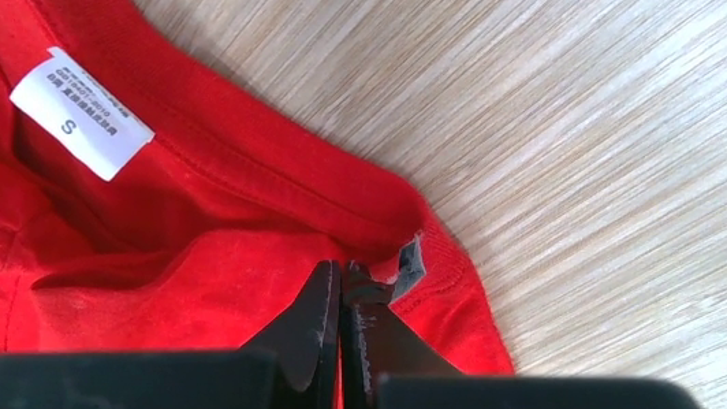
Straight-line distance, the small pale tag near (59, 95) to the red cloth near (38, 255): 5.8 cm.
In camera coordinates, the red cloth near (38, 255) has a depth of 14.4 cm.
The small pale tag near (59, 95) is approximately 1.5 cm in width.
The small pale tag near (59, 95) lies at roughly 10.6 cm from the camera.
